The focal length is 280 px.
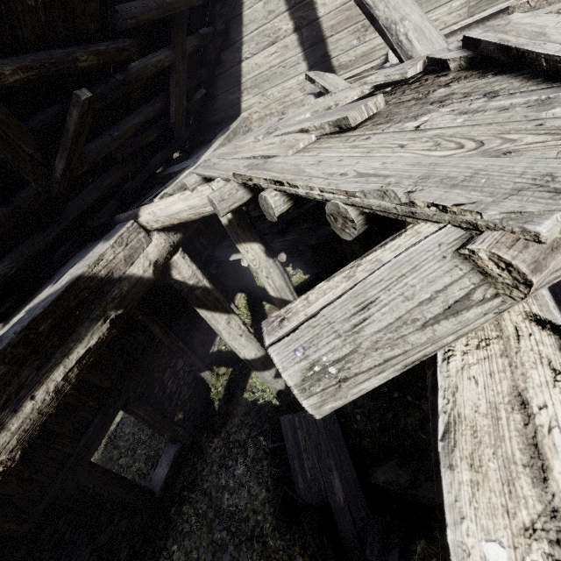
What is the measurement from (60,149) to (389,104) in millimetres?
3526

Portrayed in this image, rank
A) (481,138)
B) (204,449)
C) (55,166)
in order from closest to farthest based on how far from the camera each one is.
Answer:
(481,138) → (55,166) → (204,449)

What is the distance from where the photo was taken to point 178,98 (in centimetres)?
532

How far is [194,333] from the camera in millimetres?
8398

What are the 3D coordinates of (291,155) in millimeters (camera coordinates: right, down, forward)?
(88, -1006, 2260)

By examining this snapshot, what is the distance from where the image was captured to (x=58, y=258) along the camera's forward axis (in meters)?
4.55

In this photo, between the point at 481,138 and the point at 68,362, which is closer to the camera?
the point at 481,138

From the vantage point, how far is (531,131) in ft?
3.81

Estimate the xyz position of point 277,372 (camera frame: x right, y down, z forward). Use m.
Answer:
(-0.08, 2.38, 7.23)

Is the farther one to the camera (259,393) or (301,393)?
(259,393)

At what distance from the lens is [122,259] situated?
386 centimetres

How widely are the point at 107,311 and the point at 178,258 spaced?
4.95 feet

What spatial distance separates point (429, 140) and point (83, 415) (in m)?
7.17

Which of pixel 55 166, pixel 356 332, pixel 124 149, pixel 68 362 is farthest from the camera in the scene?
pixel 124 149

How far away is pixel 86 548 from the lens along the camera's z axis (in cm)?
549

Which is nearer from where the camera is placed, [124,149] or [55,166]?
[55,166]

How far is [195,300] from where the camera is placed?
17.1ft

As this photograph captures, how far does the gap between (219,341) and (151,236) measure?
228 inches

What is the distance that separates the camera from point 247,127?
7.21 metres

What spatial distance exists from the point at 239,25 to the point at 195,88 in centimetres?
162

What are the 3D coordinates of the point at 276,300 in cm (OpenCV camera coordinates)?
(-11, 57, 804)

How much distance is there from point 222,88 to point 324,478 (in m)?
9.39

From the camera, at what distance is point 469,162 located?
1.13 m
